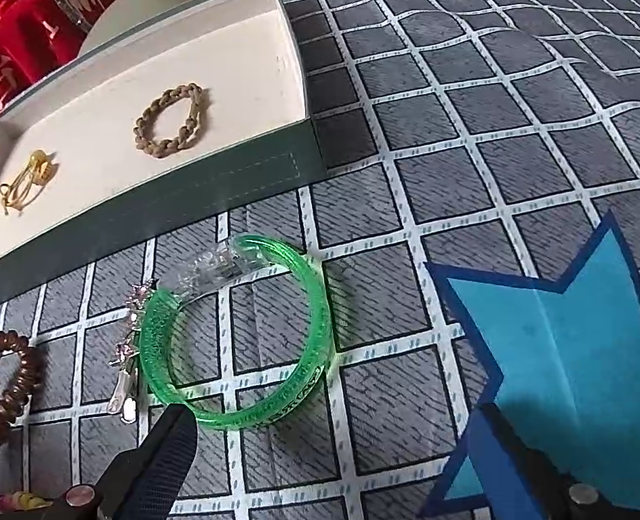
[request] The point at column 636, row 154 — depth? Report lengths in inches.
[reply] Approximately 6 in.
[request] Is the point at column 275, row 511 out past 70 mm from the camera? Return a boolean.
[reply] true
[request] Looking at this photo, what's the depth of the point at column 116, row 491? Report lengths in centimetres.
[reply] Roughly 7 cm.
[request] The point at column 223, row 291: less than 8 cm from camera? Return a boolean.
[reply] false
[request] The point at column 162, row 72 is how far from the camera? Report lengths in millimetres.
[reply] About 279 mm.
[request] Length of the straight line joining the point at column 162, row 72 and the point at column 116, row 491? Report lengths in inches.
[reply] Roughly 12 in.
